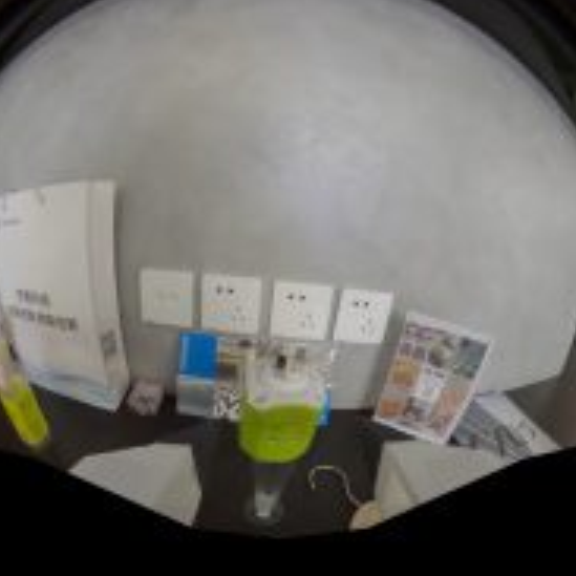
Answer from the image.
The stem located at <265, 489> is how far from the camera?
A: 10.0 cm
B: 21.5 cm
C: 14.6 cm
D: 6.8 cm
B
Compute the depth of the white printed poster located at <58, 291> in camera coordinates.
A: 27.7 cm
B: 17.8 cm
A
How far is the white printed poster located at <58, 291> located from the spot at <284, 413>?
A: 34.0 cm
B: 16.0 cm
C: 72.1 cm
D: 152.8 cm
A
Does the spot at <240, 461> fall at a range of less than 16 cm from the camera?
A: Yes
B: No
B
